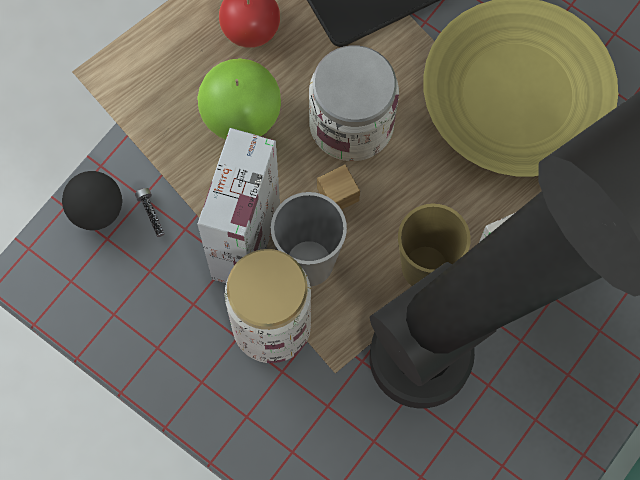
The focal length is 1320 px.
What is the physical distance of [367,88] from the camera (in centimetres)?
121.7

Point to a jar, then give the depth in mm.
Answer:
(353,103), 1212 mm

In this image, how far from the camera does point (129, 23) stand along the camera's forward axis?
218.9cm

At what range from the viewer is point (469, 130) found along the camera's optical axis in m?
1.302

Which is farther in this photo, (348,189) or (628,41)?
(628,41)

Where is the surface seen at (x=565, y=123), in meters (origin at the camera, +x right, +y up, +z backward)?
(0.244, 0.116, -1.309)

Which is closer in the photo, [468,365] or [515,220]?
[515,220]

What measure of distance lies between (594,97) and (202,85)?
1.271 ft

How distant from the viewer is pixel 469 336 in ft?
3.119

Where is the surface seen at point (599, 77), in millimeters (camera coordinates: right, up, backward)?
(278, 162, -1310)

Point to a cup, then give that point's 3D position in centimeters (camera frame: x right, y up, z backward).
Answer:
(310,233), at (-0.9, 0.6, -125.3)

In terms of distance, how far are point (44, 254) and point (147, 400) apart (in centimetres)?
17.7

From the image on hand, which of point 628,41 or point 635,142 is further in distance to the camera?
point 628,41

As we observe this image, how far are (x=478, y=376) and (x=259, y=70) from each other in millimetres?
356

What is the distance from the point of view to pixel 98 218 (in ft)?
4.060

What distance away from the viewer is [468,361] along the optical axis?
120.5cm

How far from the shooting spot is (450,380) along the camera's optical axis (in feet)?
3.934

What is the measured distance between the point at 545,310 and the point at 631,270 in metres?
0.708

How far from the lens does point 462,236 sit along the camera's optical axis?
1.195 m
